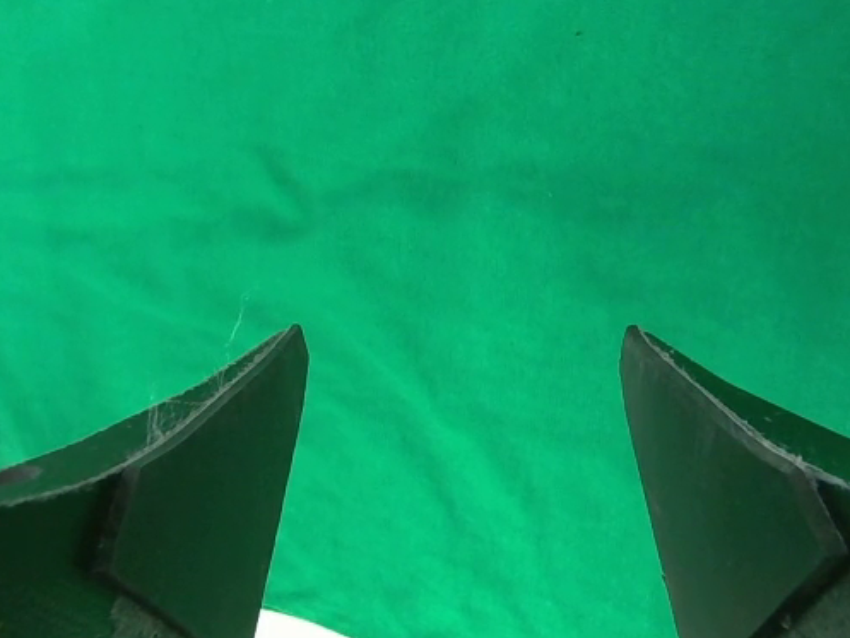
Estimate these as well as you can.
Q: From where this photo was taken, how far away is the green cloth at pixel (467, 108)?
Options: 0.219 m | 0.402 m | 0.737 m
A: 0.219 m
